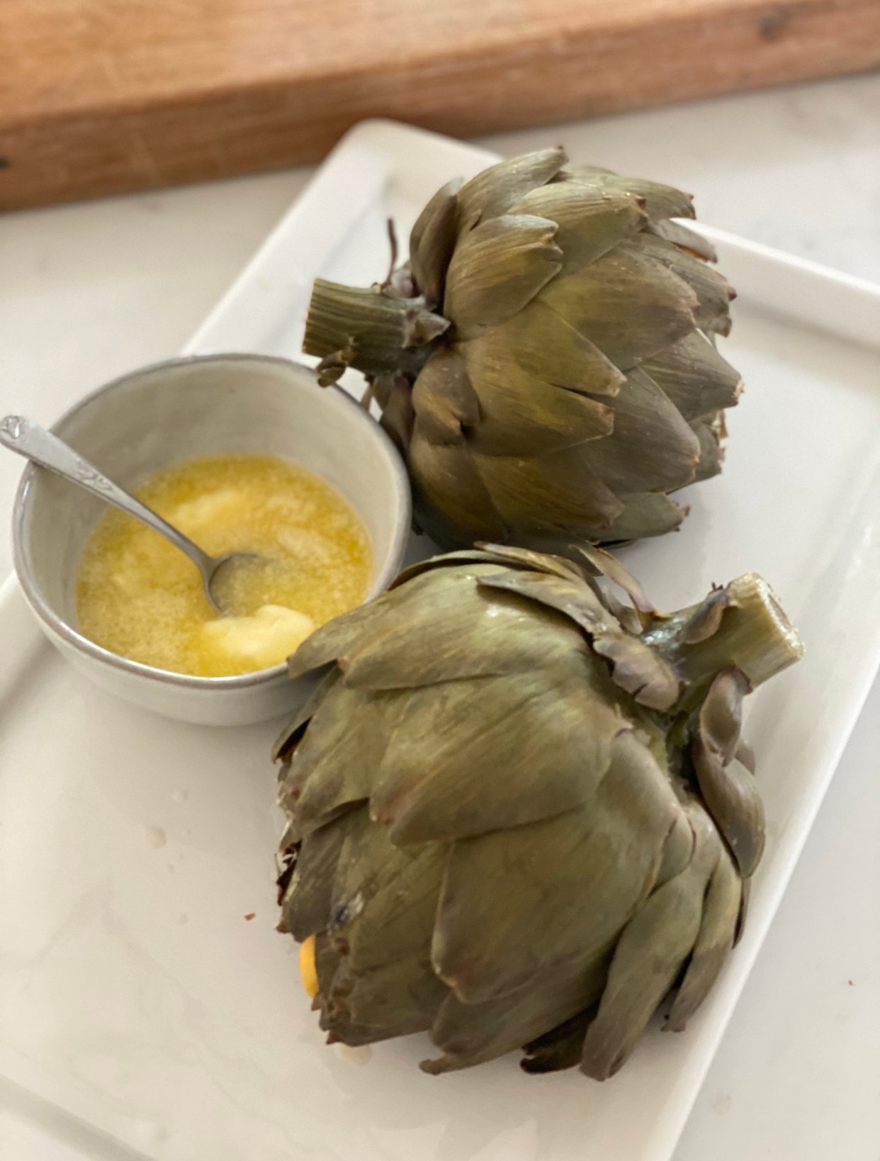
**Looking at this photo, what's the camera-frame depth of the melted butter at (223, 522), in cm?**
It's roughly 51.7 centimetres from the lens.

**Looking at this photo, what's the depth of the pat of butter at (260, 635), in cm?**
It's roughly 48.5 centimetres from the lens.

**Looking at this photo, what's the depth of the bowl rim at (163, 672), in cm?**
It's roughly 45.5 centimetres from the lens.

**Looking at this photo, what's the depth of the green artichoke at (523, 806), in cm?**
It's roughly 40.1 centimetres from the lens.

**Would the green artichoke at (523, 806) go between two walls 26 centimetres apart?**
Yes.

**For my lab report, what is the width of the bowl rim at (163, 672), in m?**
It's about 0.098 metres across.

